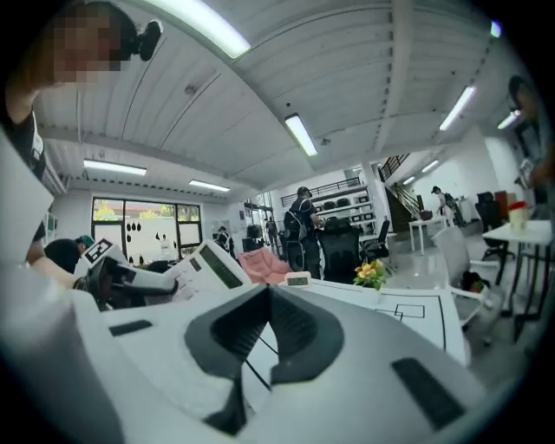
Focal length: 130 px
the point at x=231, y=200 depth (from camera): 16.0 ft
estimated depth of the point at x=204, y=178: 10.5 ft
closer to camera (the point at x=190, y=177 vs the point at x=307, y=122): the point at x=307, y=122
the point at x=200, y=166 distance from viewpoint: 8.7 ft
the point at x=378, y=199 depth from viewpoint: 9.2 ft
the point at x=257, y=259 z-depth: 7.2 ft
